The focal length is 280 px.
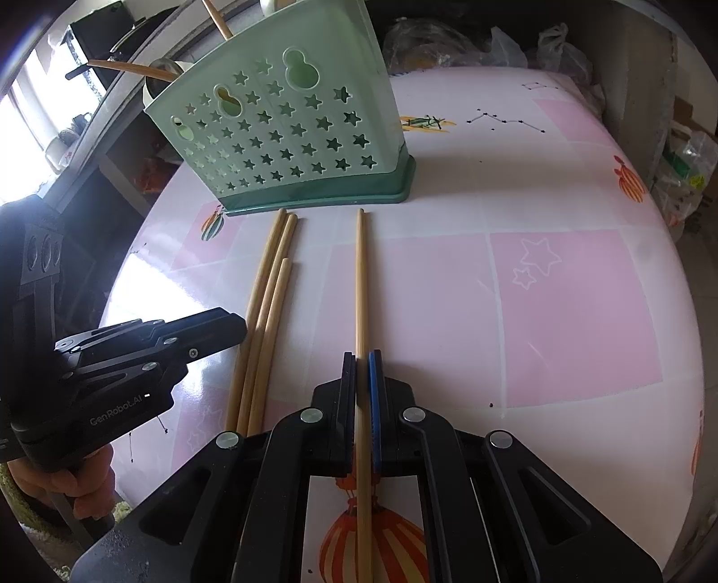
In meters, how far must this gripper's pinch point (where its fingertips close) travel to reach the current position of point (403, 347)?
0.02

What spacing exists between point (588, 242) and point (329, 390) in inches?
6.41

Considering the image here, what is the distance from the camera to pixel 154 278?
0.24m

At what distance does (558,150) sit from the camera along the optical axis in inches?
6.46

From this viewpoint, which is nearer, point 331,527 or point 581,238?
point 331,527

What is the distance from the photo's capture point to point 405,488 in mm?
96

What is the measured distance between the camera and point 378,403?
8.5cm

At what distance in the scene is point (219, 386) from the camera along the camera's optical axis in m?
0.15

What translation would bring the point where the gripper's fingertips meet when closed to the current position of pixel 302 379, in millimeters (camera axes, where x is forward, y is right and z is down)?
(7, -35, 7)

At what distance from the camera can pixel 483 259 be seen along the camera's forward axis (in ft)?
0.46

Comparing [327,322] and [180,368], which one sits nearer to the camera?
[180,368]

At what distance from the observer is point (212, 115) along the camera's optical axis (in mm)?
138

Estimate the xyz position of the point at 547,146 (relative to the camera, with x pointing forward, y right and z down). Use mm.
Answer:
(169, 151, -124)

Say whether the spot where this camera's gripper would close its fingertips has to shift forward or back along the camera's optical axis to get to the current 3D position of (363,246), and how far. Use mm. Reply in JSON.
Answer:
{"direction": "forward", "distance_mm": 36}

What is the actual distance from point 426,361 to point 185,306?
0.20 metres

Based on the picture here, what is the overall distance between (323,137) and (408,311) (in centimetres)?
11.7

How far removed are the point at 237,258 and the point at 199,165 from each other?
3.71 inches

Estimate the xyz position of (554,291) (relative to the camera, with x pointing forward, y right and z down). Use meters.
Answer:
(0.119, 0.097, -0.002)

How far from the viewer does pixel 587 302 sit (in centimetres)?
11.0

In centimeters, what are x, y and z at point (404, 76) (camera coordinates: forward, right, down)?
(31.7, 5.5, -33.0)

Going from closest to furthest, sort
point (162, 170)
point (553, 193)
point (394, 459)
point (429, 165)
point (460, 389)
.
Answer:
point (394, 459)
point (460, 389)
point (553, 193)
point (429, 165)
point (162, 170)

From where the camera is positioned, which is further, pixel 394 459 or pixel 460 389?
pixel 460 389

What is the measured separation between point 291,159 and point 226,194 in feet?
0.30

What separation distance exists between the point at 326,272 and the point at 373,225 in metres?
0.04

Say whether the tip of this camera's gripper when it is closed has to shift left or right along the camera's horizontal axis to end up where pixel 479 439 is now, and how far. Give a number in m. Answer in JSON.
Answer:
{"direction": "right", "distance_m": 0.033}

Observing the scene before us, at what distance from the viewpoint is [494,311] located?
12.5 cm

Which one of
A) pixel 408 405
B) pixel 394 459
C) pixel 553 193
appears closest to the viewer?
pixel 394 459
